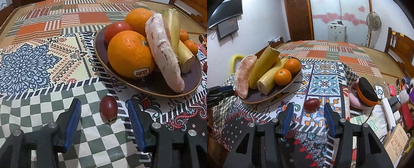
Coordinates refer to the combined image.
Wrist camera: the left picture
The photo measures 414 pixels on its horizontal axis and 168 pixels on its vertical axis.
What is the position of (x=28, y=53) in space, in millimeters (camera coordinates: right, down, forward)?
(-142, -54, 200)

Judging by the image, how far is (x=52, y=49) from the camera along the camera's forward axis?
8.25 inches

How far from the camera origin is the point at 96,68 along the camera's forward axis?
0.187 m

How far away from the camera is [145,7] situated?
3.203 ft

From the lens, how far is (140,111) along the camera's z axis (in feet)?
0.313

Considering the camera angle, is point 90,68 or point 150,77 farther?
point 90,68

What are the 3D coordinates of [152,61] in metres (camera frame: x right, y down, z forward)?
(0.054, -0.024, 0.129)

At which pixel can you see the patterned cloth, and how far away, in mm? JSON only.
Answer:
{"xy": [19, 65], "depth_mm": 180}

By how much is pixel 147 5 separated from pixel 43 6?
3.264 feet

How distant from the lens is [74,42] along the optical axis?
22.2cm

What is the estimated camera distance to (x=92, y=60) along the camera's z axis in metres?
0.198

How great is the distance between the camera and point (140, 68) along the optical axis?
12.7 centimetres

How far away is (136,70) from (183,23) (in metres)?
1.149

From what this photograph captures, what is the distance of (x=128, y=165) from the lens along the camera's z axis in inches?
4.11

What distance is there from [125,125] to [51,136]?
8.7 centimetres

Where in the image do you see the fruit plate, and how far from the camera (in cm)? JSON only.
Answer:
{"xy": [147, 87], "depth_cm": 14.3}

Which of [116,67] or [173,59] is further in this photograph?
[116,67]

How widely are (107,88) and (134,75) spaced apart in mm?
46

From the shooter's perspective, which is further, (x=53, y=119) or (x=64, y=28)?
(x=64, y=28)
